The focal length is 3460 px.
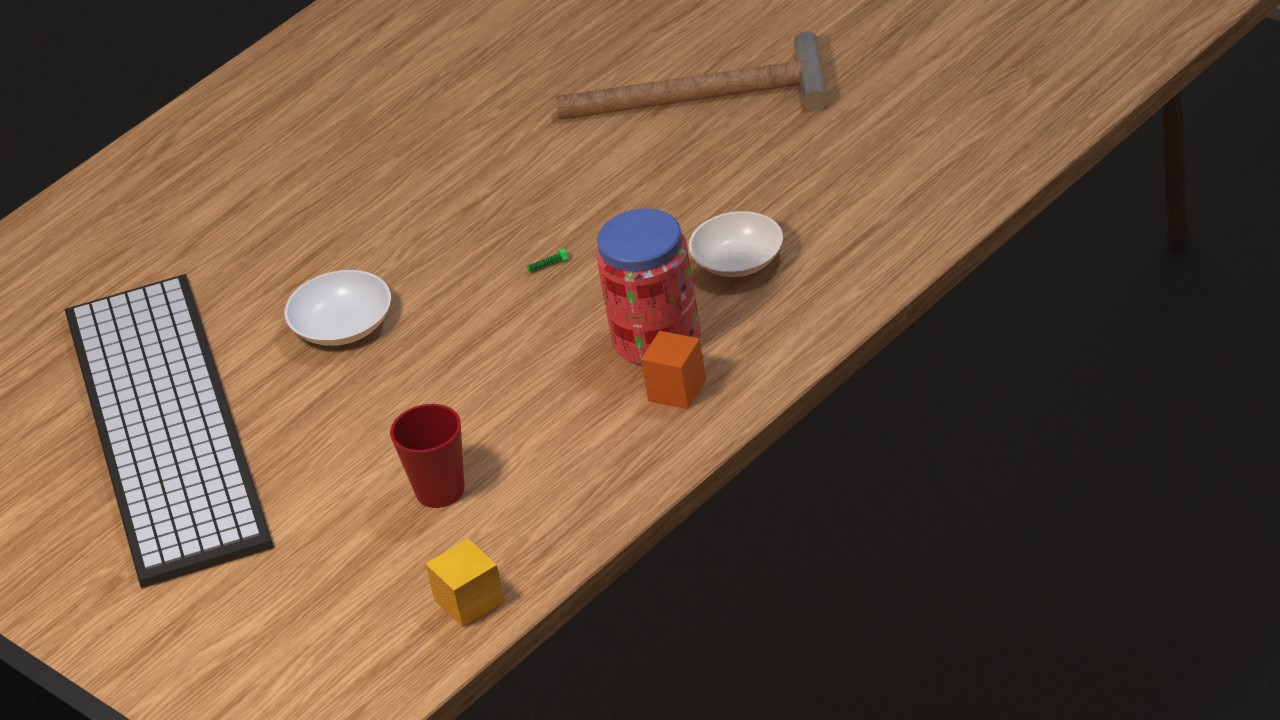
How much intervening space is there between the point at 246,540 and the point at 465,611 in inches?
9.79

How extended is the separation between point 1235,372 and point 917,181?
1.193 metres

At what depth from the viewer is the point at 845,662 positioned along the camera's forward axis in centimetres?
431.6

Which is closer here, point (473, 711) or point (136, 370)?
point (136, 370)

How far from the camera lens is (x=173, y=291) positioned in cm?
356.3

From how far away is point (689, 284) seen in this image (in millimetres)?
3364

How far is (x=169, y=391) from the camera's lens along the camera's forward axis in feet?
11.295

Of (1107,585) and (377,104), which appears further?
(1107,585)

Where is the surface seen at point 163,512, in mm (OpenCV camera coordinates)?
(-456, 146, 3308)

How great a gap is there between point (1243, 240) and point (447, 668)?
6.661ft

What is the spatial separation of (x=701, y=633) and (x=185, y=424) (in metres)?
1.149

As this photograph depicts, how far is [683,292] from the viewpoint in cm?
335.6

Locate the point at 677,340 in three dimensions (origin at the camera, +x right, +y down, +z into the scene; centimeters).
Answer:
(3.6, -1.9, 334.0)

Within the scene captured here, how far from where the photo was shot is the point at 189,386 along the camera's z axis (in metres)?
3.444

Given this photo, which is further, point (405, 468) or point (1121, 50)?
point (1121, 50)

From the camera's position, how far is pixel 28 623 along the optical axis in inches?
127.62

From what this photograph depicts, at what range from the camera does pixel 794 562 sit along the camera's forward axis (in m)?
4.462
